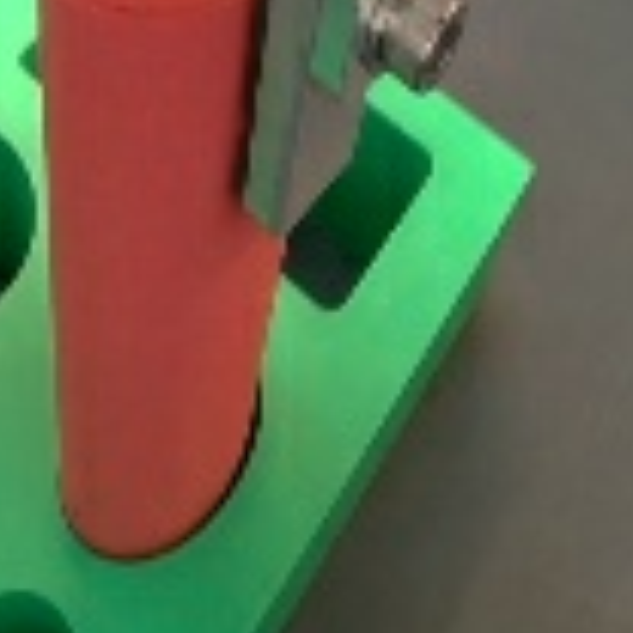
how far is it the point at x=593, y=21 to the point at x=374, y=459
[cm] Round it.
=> 19 cm or so.
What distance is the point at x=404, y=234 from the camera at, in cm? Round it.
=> Close to 26 cm.
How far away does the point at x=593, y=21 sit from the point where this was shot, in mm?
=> About 382 mm.
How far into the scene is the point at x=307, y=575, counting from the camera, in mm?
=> I'd estimate 241 mm.
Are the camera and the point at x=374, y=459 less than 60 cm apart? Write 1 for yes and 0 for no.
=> 1
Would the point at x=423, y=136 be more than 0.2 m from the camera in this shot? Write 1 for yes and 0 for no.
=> 1
